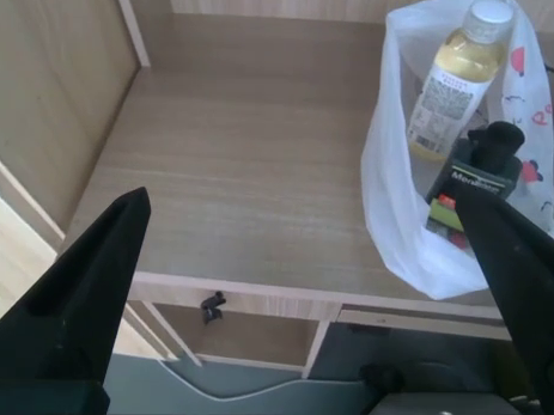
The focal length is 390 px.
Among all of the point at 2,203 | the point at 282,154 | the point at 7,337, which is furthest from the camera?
the point at 282,154

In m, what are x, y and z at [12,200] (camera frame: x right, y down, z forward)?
(-0.259, -0.007, 0.382)

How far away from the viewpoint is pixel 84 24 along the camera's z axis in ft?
1.48

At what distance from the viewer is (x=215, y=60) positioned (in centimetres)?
60.2

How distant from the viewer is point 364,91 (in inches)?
22.52

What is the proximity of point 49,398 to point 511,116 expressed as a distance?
504 millimetres

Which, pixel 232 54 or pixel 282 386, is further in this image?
pixel 282 386

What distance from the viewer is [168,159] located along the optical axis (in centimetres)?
49.0

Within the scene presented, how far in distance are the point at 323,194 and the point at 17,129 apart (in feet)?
1.04

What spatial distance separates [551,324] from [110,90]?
1.786 ft

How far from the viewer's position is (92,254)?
10.0 centimetres

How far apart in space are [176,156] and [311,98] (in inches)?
7.98

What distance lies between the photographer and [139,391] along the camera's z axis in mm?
988

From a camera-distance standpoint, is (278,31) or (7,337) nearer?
(7,337)

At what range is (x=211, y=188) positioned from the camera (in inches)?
18.42

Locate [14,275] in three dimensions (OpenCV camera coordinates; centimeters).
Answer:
(-37.5, 9.7, 55.7)

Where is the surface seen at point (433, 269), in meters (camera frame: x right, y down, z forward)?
(0.131, 0.053, 0.343)

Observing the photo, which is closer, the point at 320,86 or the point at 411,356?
the point at 320,86

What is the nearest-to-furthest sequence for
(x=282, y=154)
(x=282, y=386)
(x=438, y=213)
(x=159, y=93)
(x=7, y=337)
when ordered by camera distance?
(x=7, y=337)
(x=438, y=213)
(x=282, y=154)
(x=159, y=93)
(x=282, y=386)

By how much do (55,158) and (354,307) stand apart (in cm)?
38.1

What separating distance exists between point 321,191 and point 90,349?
39.5 cm

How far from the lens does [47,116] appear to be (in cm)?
40.6

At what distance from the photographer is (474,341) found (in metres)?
1.08
